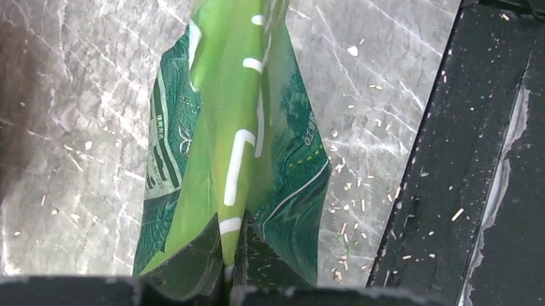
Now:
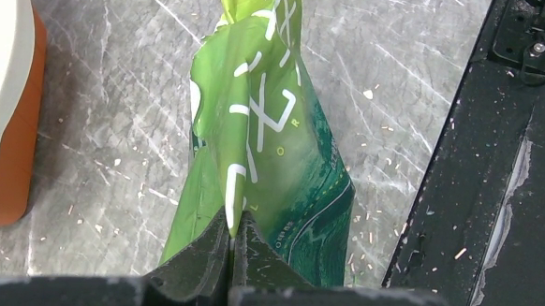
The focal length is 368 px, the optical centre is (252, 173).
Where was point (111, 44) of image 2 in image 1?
[70, 15]
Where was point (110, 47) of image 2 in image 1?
[68, 18]
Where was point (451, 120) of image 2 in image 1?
[443, 73]
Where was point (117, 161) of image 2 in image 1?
[88, 144]
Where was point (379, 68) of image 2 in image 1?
[363, 21]
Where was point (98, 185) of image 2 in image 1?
[70, 172]
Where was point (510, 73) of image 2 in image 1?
[505, 16]
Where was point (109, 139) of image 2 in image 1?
[77, 121]
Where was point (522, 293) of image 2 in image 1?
[522, 250]
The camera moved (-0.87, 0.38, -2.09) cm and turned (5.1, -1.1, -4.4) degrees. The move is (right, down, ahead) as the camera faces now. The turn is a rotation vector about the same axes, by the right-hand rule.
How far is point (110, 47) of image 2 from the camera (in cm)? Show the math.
In image 1: (68, 18)
Lens distortion: small
With the camera's turn undone = (68, 18) rotated by (-5.1, 1.1, 4.4) degrees = (93, 44)
Disparity in x = 93 - 110 = -17 px
Pixels from centre = 93 - 252 = -159 px
Depth = (focal length × move right - pixels from centre × move ahead) / disparity = (368 × (-0.87) - (-159) × (-2.09)) / (-17) = (-320.16 - 332.31) / (-17) = -652.47 / (-17) = 38.4 cm
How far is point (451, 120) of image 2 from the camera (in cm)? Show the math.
In image 1: (443, 73)
Lens distortion: small
With the camera's turn undone = (443, 73) rotated by (-5.1, 1.1, 4.4) degrees = (454, 122)
Disparity in x = 454 - 451 = 3 px, too small to triangulate
Depth ≈ 32.9 cm
